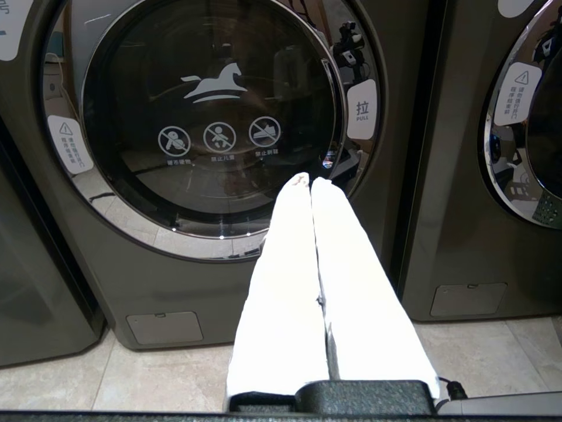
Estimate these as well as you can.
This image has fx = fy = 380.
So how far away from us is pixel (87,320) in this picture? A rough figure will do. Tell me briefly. Maybe 36in.
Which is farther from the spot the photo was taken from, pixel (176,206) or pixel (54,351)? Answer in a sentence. It's pixel (54,351).
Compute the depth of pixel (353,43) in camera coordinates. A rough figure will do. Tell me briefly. Depth: 23in.
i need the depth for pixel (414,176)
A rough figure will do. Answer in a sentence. I'd estimate 30in.
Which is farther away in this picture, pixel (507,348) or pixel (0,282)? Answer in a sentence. The farther one is pixel (507,348).
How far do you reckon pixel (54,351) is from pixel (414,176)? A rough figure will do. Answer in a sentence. I get 37in.
